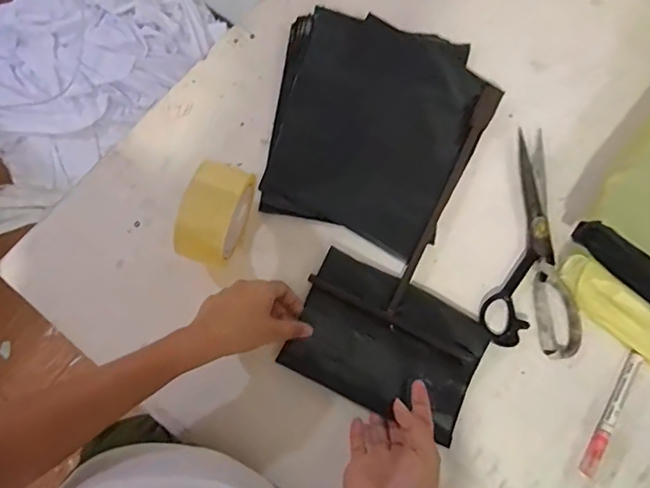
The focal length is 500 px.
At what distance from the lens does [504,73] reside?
623 millimetres

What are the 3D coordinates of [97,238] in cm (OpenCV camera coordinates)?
(-24.7, -0.6, 52.6)

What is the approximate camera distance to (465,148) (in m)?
0.580

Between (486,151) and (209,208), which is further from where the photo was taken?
(486,151)

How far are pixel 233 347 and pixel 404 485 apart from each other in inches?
6.97

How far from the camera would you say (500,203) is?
1.875ft

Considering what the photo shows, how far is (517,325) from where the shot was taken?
540 mm

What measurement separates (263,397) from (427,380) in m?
0.165

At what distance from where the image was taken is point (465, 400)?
0.524m

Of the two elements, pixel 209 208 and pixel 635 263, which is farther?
pixel 635 263

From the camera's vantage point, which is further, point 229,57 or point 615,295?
point 229,57

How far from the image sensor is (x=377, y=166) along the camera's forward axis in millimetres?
581

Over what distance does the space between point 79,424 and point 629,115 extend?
668 mm

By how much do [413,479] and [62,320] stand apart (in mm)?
371

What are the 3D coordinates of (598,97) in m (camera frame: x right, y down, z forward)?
(0.324, -0.175, 0.624)

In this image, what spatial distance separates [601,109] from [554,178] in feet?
0.369

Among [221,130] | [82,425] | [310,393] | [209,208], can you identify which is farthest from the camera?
[221,130]

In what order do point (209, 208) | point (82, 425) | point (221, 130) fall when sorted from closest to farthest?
1. point (82, 425)
2. point (209, 208)
3. point (221, 130)

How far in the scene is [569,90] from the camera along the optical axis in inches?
24.69

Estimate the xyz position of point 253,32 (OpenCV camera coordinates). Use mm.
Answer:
(-88, -259, 609)

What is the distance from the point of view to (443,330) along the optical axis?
0.522 m

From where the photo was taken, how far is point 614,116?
0.619 metres

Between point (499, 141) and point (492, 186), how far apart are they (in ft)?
0.185
